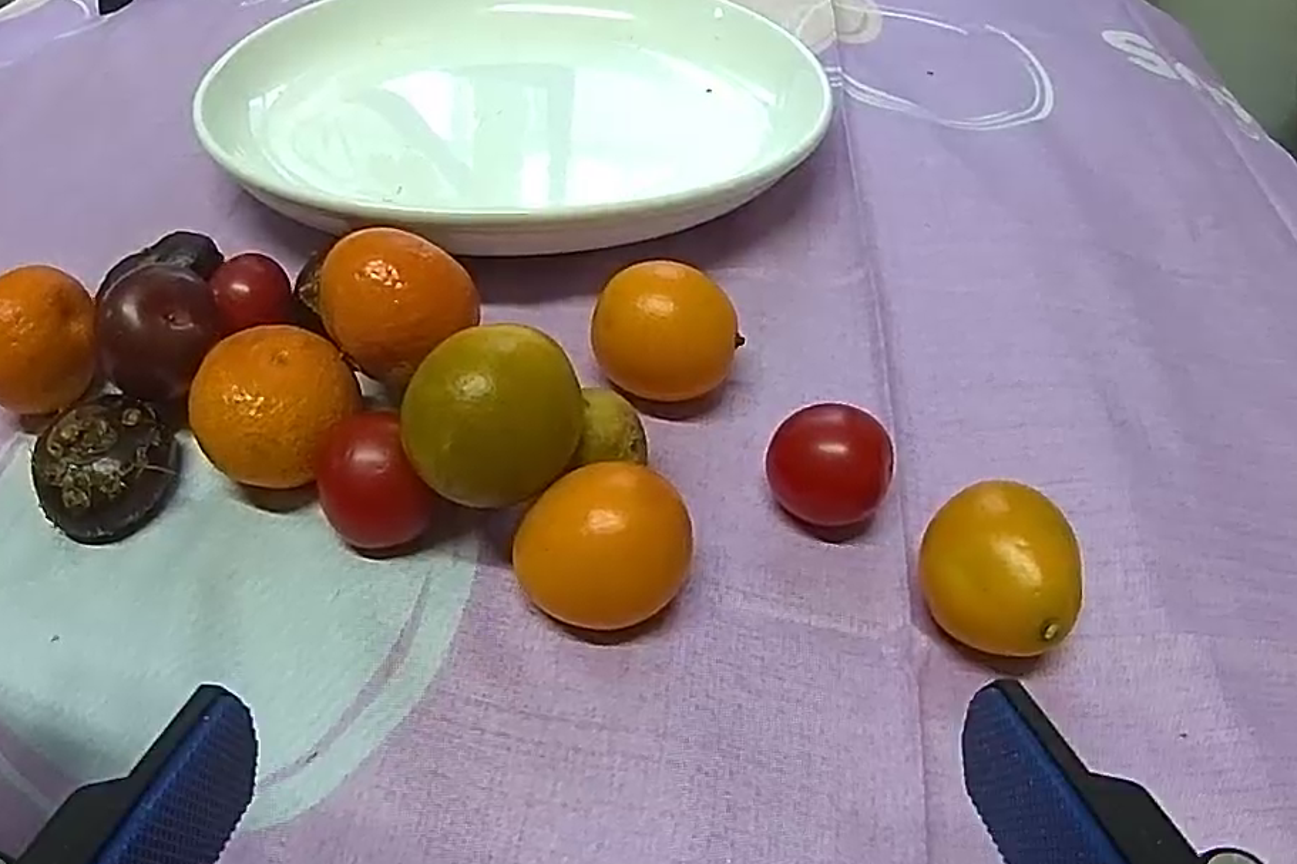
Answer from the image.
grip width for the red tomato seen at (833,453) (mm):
30
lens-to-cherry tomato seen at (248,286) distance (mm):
242
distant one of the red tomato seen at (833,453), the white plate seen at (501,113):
white plate
